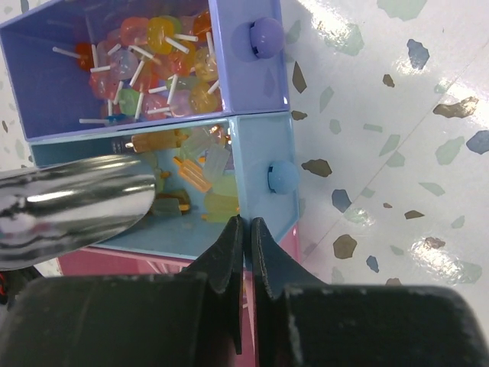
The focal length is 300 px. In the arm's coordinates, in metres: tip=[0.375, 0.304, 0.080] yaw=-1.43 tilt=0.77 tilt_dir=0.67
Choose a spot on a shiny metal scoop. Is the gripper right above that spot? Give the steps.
Shiny metal scoop: at (59, 209)
Going straight down, the gripper lands at: (290, 193)
Offset right in the picture ≈ -0.111 m
Offset up in the picture ≈ -0.001 m
Picture right, in the arm's axes = (cos(yaw), sin(yaw)) = (cos(-1.43), sin(-1.43)) = (0.140, -0.990)
Picture up, in the arm's axes = (-sin(yaw), cos(yaw)) = (0.990, 0.140)
Move = offset right × picture right + offset up × picture up = -0.111 × (0.140, -0.990) + (-0.001) × (0.990, 0.140) = (-0.017, 0.110) m
Target = tip + move = (0.375, 0.304) + (-0.017, 0.110) = (0.358, 0.414) m
Distance to move = √((-0.017)² + 0.110²) = 0.111 m
Lined up (within 0.02 m)? 0.111 ≥ 0.02, so no
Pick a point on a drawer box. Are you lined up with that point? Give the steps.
Drawer box: at (53, 93)
Going straight down, the gripper lands at: (290, 193)
Offset right in the picture ≈ -0.168 m
Offset up in the picture ≈ 0.068 m
Picture right, in the arm's axes = (cos(yaw), sin(yaw)) = (cos(-1.43), sin(-1.43)) = (0.140, -0.990)
Picture up, in the arm's axes = (-sin(yaw), cos(yaw)) = (0.990, 0.140)
Move = offset right × picture right + offset up × picture up = -0.168 × (0.140, -0.990) + 0.068 × (0.990, 0.140) = (0.044, 0.176) m
Target = tip + move = (0.375, 0.304) + (0.044, 0.176) = (0.419, 0.480) m
Distance to move = √(0.044² + 0.176²) = 0.181 m
Lined up (within 0.02 m)? 0.181 ≥ 0.02, so no
